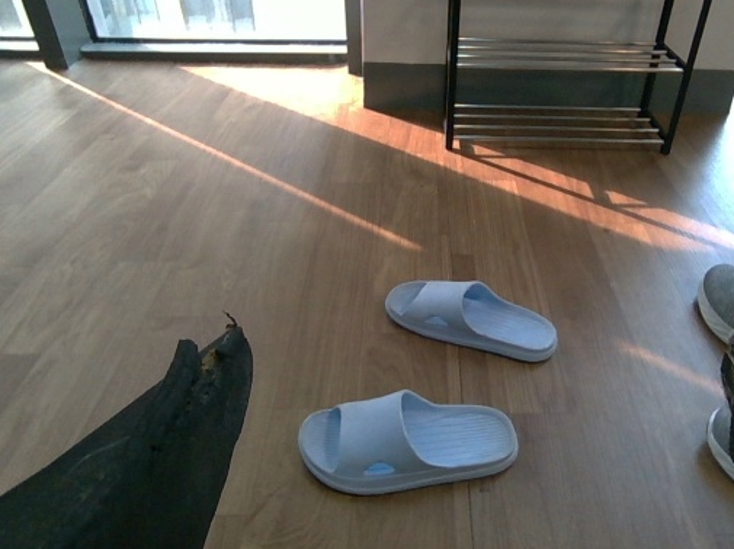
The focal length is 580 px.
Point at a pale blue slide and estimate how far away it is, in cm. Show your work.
Location: (398, 442)
Edge pixels: (302, 457), (510, 422)
Apparent size = √((510 − 302)² + (457 − 422)²) = 211 px
Physical size ≈ 23.2 cm
Depth = focal length × physical size ÷ apparent size = 580 × 23.2 ÷ 211 = 63.8 cm
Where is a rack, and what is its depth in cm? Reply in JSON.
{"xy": [483, 122], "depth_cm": 135.7}
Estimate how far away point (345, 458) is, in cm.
59.9
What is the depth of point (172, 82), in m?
1.560
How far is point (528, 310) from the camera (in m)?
0.789
